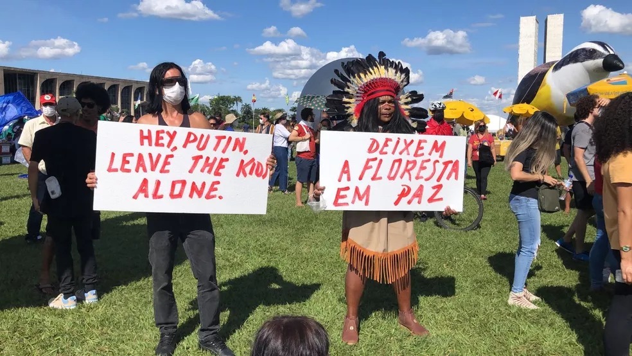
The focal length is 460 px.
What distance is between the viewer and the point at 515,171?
4035 millimetres

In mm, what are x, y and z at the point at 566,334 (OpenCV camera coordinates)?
(2025, 1266, 3719)

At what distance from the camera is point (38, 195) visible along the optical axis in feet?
14.8

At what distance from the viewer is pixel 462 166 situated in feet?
11.2

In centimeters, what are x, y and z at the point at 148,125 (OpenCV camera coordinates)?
(-109, -34, 301)

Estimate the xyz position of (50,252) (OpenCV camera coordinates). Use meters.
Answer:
(-2.55, 0.72, 4.41)

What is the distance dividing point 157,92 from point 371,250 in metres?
1.89

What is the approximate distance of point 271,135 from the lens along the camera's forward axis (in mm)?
3129

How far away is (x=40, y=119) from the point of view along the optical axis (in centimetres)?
590

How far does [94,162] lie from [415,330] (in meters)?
3.11

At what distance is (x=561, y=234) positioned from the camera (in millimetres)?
6961

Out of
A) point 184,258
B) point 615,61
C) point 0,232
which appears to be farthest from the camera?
point 615,61

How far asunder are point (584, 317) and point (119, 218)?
709 centimetres

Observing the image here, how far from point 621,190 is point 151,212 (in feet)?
9.16

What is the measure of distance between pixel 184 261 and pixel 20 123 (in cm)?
1771

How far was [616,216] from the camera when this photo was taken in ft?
8.32

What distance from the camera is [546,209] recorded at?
13.0 ft

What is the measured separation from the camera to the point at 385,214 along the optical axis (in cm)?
338

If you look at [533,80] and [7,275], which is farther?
[533,80]

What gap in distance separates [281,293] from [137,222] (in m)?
4.21

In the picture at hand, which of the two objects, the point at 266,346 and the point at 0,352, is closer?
the point at 266,346

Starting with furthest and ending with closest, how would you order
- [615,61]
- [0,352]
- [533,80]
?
[533,80]
[615,61]
[0,352]

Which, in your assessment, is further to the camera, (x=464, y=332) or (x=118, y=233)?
(x=118, y=233)
